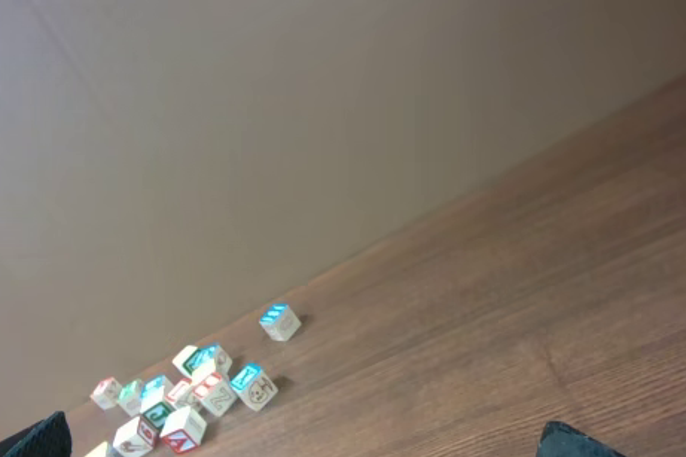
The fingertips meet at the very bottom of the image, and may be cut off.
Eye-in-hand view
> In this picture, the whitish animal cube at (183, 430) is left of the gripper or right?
Left.
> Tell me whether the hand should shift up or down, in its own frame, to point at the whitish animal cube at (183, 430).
Down.
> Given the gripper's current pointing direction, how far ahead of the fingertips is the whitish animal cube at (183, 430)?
About 28.5cm.
